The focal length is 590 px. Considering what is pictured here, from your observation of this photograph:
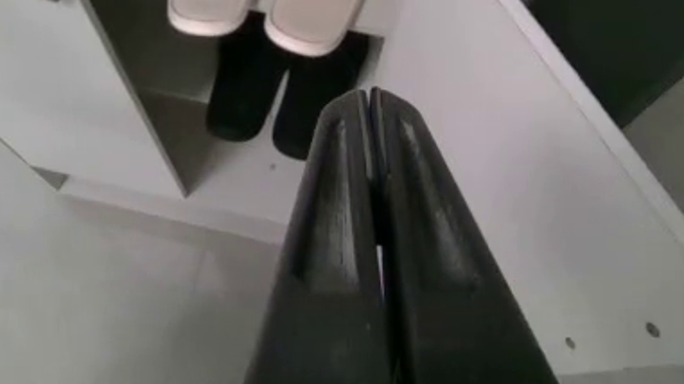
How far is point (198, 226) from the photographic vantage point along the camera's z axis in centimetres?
109.5

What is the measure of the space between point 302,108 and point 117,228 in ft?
1.694

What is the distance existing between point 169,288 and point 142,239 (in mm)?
103

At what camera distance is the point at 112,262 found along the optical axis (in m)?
1.081

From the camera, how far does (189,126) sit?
1007 millimetres

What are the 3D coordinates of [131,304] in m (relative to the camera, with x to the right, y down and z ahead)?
(-0.381, 0.200, 1.066)

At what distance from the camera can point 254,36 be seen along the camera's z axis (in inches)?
30.97

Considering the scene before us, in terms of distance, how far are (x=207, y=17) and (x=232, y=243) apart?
2.033 ft

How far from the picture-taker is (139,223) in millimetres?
1088

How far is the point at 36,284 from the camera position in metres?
1.065

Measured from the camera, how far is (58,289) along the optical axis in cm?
106.5

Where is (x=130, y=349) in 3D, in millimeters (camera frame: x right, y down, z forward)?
(-376, 275, 1050)

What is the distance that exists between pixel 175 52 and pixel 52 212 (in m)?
0.478

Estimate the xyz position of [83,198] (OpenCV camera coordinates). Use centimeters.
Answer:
(-49.4, 1.0, 110.5)

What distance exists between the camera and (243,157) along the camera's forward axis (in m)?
0.997

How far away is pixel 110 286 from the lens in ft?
3.516

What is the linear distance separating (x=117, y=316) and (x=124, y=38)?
0.514 metres
